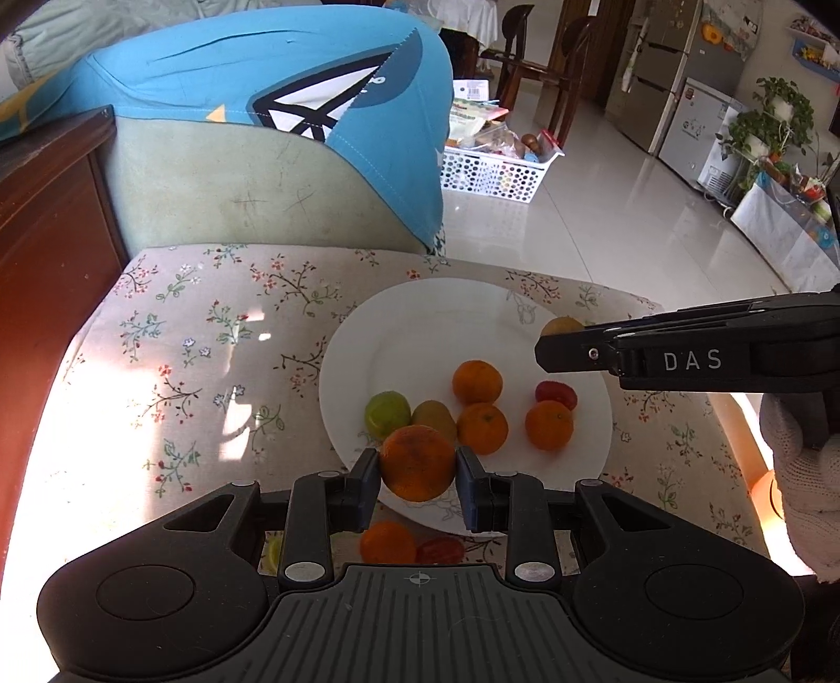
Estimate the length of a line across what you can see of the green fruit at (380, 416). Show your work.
Real size ≈ 2.8 cm
Endpoints: (365, 427), (406, 399)
Size in the image = sqrt((406 - 365)^2 + (427 - 399)^2) = 50 px
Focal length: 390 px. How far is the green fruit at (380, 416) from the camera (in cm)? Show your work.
Distance = focal length * real size / size in the image = 390 * 2.8 / 50 = 21.8 cm
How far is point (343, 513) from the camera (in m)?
0.103
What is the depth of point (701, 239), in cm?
143.0
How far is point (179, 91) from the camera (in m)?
0.210
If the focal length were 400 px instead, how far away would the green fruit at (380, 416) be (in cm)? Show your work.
Distance = focal length * real size / size in the image = 400 * 2.8 / 50 = 22.4 cm
